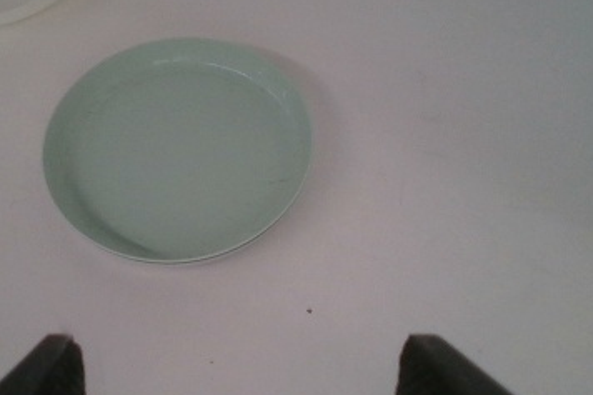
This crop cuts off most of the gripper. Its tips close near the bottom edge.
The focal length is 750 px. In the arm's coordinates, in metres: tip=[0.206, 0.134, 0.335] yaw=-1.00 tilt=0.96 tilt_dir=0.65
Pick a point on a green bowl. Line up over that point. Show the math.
Green bowl: at (179, 144)
Where the gripper would land: below the image
Gap right in the image ≈ -0.058 m
Gap up in the image ≈ 0.283 m
Image right, in the arm's axes = (cos(yaw), sin(yaw)) = (cos(-1.00), sin(-1.00)) = (0.540, -0.841)
Image up, in the arm's axes = (-sin(yaw), cos(yaw)) = (0.841, 0.540)
Move = gap right · image right + gap up · image up = -0.058 · (0.540, -0.841) + 0.283 · (0.841, 0.540) = (0.207, 0.202) m
New position = tip + move = (0.206, 0.134) + (0.207, 0.202) = (0.413, 0.336) m
Distance to move = √(0.207² + 0.202²) = 0.289 m
Lined up already (within 0.02 m)? 0.289 ≥ 0.02, so no
